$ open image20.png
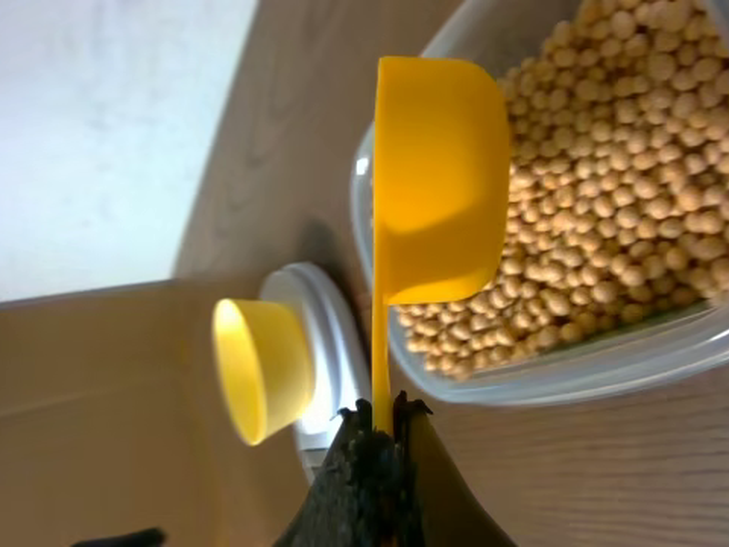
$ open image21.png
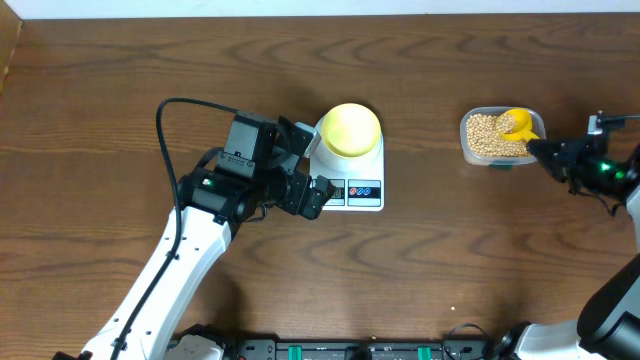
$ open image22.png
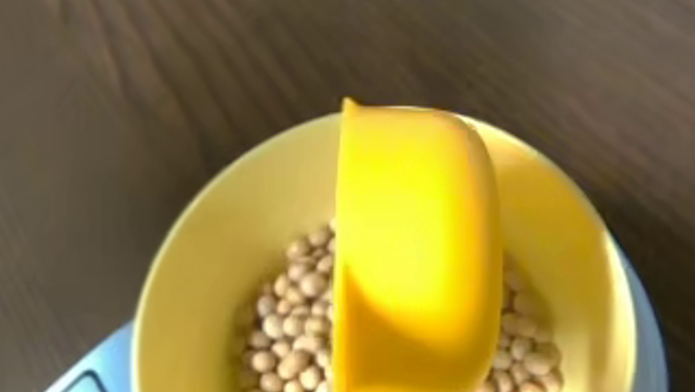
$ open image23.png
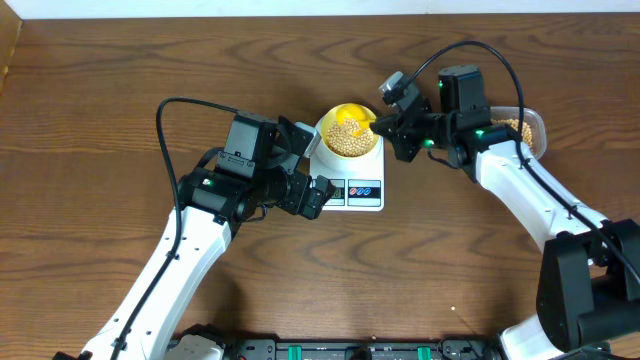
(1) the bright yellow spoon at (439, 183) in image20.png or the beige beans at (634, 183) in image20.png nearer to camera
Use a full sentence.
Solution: The bright yellow spoon at (439, 183) in image20.png and the beige beans at (634, 183) in image20.png differ in depth, and the closer of them is the bright yellow spoon.
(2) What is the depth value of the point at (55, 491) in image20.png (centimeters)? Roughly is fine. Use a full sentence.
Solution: From the lens, the point at (55, 491) in image20.png is about 96 centimeters away.
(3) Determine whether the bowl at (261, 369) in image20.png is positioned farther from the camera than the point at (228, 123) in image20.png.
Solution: Nope
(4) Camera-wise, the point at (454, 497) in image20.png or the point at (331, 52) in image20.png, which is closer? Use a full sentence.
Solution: Of the two, the point at (454, 497) in image20.png and the point at (331, 52) in image20.png, the one nearest the camera is the point at (454, 497) in image20.png.
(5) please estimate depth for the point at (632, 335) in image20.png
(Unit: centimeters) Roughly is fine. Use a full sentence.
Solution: From the lens, the point at (632, 335) in image20.png is about 12 centimeters away.
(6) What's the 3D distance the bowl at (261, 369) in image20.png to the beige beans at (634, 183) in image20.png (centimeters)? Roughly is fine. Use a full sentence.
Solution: Going straight from the bowl at (261, 369) in image20.png to the beige beans at (634, 183) in image20.png covers 27 centimeters.
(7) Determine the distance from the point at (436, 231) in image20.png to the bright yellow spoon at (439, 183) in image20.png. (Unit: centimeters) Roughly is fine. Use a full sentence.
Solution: The actual distance between the point at (436, 231) in image20.png and the bright yellow spoon at (439, 183) in image20.png is close to 1 centimeter.
